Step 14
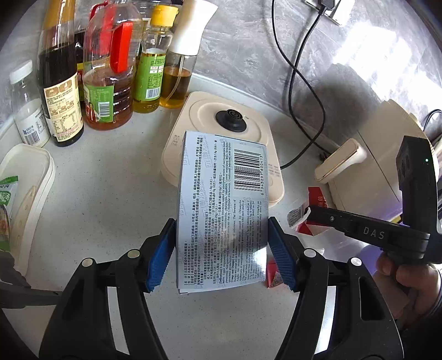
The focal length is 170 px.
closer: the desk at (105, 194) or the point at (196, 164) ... point at (196, 164)
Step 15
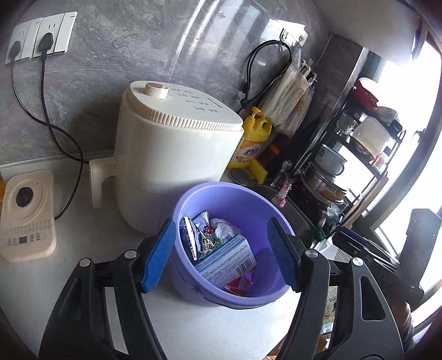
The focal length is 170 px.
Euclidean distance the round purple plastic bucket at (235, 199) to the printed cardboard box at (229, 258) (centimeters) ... 11
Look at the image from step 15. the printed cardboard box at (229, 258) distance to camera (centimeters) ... 22
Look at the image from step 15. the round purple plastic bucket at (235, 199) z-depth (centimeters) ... 30
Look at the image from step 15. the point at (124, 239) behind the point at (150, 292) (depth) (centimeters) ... 6
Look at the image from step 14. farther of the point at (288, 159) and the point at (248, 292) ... point at (288, 159)
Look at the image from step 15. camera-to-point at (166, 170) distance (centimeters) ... 22
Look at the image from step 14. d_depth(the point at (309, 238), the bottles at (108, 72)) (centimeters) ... 8
